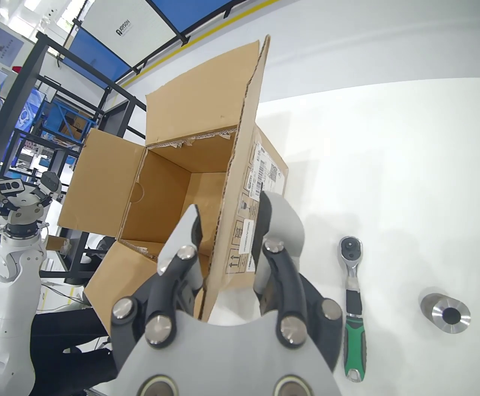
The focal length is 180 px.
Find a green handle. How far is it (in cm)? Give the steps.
Pixel: (352, 299)
Endpoints: (349, 237), (356, 382)
Apparent span = √((356 − 349)² + (382 − 237)²) = 145 px
Actual span ≈ 19.6 cm
Distance = focal length × actual span ÷ apparent span = 180 × 19.6 ÷ 145 = 24.3 cm
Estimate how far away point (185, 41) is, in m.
2.40
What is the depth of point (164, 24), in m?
2.28
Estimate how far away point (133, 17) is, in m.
2.22
